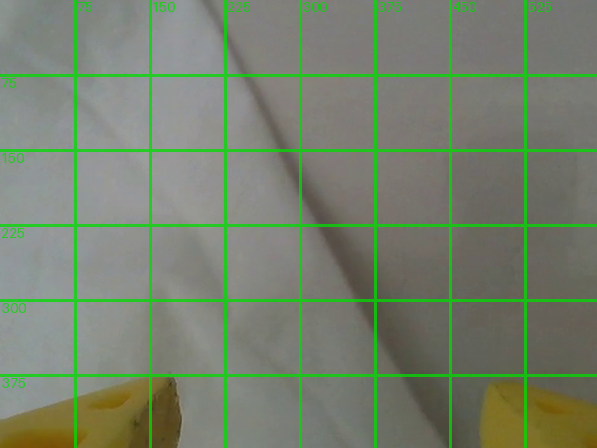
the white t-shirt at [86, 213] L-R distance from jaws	2.9 in to the left
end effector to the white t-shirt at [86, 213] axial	2.6 in
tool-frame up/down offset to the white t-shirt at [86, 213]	0.3 in up
